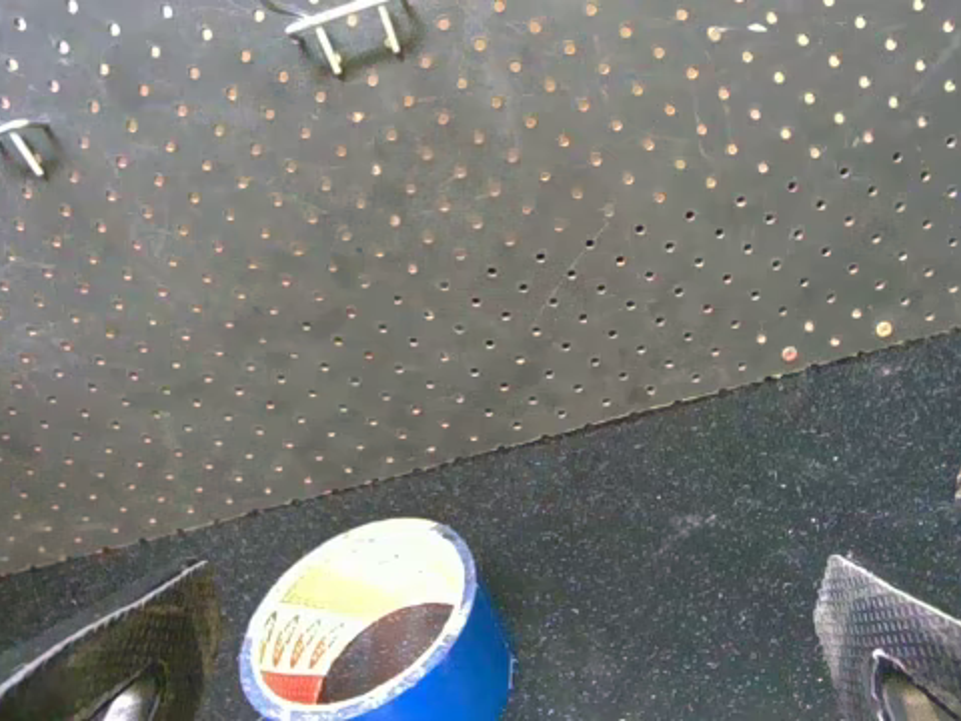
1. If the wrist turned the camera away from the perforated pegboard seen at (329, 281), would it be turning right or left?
right
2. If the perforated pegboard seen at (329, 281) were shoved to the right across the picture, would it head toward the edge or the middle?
the middle
